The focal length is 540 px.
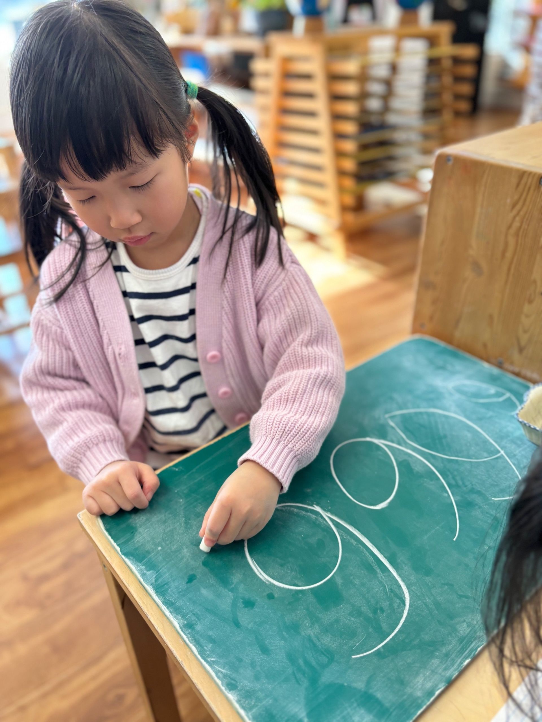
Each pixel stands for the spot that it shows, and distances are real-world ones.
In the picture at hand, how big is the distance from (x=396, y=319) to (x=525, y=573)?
1636mm

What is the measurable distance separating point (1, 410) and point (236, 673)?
1.38 metres

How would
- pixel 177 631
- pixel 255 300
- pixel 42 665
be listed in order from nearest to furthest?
1. pixel 177 631
2. pixel 255 300
3. pixel 42 665

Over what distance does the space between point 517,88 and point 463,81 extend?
0.53 metres

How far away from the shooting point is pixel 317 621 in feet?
1.46

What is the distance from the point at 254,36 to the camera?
104 inches

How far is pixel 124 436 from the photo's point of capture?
0.73m

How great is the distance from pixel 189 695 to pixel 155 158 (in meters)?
0.87

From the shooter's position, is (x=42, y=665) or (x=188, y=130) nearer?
(x=188, y=130)

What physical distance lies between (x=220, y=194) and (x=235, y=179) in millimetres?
40

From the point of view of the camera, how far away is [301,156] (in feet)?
7.46

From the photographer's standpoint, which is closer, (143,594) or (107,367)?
(143,594)

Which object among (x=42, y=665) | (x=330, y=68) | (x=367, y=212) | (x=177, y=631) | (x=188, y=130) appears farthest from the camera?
(x=367, y=212)

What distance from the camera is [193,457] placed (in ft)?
2.05

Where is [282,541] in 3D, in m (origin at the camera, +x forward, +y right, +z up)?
(0.52, 0.01, -0.17)

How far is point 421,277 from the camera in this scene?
816 mm

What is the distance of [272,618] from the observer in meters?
0.45

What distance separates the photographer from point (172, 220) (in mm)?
566

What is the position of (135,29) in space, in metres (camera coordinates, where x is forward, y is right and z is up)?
(0.49, -0.12, 0.30)

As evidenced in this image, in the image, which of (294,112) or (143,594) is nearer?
(143,594)

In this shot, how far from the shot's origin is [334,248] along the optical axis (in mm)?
2295

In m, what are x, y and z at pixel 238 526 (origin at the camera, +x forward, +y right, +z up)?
(0.51, -0.03, -0.15)

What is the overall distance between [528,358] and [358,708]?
0.50m
